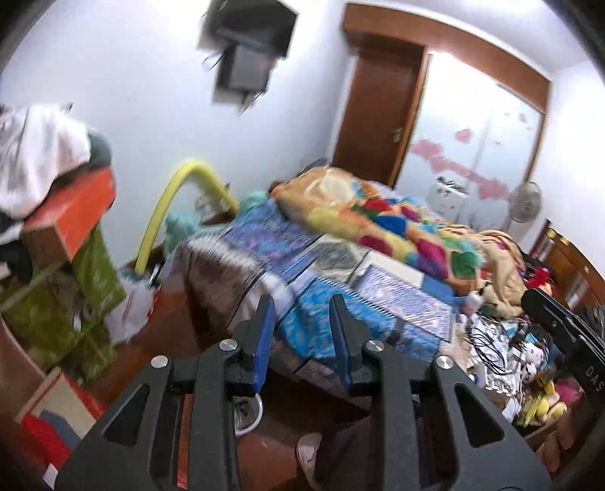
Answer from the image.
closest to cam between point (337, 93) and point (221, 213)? Point (221, 213).
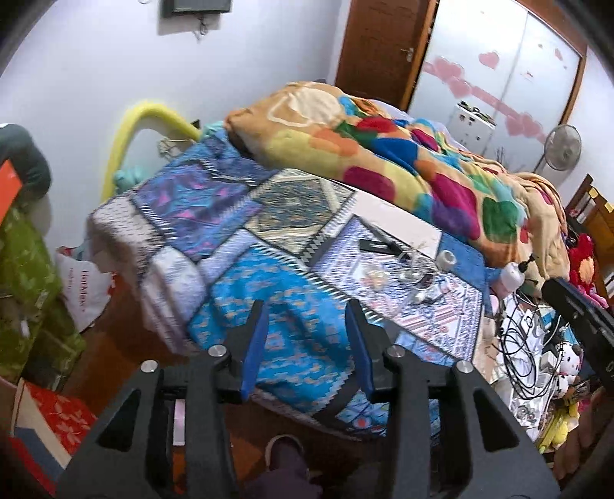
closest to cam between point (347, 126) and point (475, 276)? Point (475, 276).
